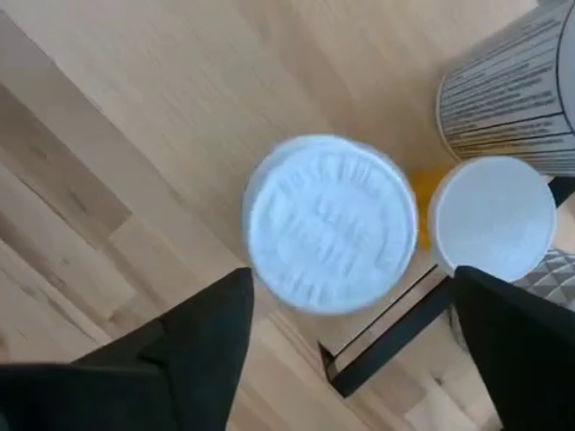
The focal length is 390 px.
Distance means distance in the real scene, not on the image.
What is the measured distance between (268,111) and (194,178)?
46 millimetres

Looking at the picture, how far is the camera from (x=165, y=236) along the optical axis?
1.074 ft

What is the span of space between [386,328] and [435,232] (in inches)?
2.61

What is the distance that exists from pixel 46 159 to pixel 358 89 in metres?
0.259

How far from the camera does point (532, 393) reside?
69mm

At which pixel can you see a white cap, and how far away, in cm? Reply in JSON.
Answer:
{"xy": [491, 228], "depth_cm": 11.9}

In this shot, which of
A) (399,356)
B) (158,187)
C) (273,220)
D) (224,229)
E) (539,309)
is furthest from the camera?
(399,356)

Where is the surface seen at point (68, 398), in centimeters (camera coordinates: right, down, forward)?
(-2.2, 1.8, 4.1)

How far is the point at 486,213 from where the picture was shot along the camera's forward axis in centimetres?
11.8

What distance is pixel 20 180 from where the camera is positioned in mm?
316

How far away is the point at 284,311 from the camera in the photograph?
34.0 centimetres

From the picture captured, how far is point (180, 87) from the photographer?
0.176 m

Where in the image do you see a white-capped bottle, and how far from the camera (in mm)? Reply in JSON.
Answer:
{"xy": [331, 240], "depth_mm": 97}

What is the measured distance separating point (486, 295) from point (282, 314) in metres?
0.270

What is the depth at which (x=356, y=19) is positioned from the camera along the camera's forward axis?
17.7cm

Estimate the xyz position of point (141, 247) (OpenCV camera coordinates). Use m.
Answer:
(-0.118, 0.026, 0.327)

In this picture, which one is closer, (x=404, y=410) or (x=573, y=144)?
(x=573, y=144)

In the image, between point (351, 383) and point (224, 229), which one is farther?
point (224, 229)

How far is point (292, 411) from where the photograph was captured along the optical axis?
0.352m
